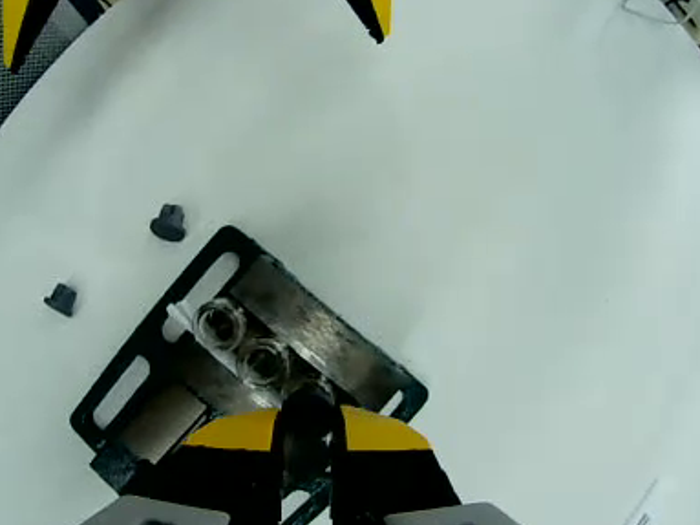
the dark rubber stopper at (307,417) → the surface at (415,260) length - 10.8 centimeters.
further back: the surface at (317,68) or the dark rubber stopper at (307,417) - The surface at (317,68).
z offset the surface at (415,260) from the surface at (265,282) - 5.4 centimeters.
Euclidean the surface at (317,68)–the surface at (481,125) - 10.5 centimeters.
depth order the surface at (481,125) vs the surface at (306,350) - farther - The surface at (481,125).
